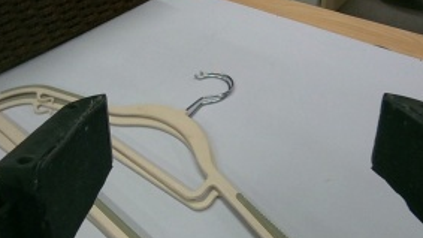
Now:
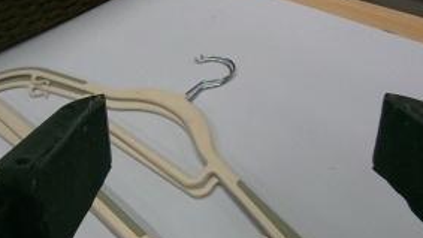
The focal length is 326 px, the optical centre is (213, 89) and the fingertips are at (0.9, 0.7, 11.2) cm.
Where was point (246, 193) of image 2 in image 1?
[245, 205]
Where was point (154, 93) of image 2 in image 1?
[155, 109]
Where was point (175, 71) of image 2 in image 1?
[175, 87]
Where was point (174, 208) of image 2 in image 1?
[175, 221]
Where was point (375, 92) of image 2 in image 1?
[370, 105]
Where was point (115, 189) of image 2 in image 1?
[118, 202]
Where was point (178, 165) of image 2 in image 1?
[179, 179]
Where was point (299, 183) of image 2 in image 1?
[297, 195]
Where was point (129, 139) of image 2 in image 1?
[131, 154]
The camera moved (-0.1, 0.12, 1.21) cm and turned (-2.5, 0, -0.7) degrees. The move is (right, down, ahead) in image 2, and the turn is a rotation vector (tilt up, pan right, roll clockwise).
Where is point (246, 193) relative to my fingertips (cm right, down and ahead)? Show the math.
Same point in image 1: (245, 205)
Lens distortion: small
Corrected for the turn = (245, 205) rotated by (2.5, 0, 0.7) degrees = (243, 190)
Disparity in x = 243 − 246 = -3 px, too small to triangulate
Depth by eye ≈ 24.8 cm
Right of the camera = (x − centre x) × depth ÷ focal length = (246 − 213) × 24.8 ÷ 326 = 2.5 cm
Down from the camera = (y − centre y) × depth ÷ focal length = (193 − 89) × 24.8 ÷ 326 = 7.9 cm
From the fingertips = (right, down, depth) − fingertips = (2.5, 7.9, 24.8) − (0.9, 0.7, 11.2) = (1.6, 7.2, 13.6) cm
Between the fingers? no
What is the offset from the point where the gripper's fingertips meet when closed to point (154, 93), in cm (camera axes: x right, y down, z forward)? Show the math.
Same point in image 1: (155, 109)
Lens distortion: small
Corrected for the turn = (155, 109) rotated by (2.5, 0, 0.7) degrees = (155, 94)
Disparity in x = 155 − 154 = 1 px, too small to triangulate
Depth by eye ≈ 33.7 cm
Right of the camera = (x − centre x) × depth ÷ focal length = (154 − 213) × 33.7 ÷ 326 = -6.1 cm
Down from the camera = (y − centre y) × depth ÷ focal length = (93 − 89) × 33.7 ÷ 326 = 0.4 cm
From the fingertips = (right, down, depth) − fingertips = (-6.1, 0.4, 33.7) − (0.9, 0.7, 11.2) = (-7.0, -0.3, 22.5) cm
Between the fingers? no
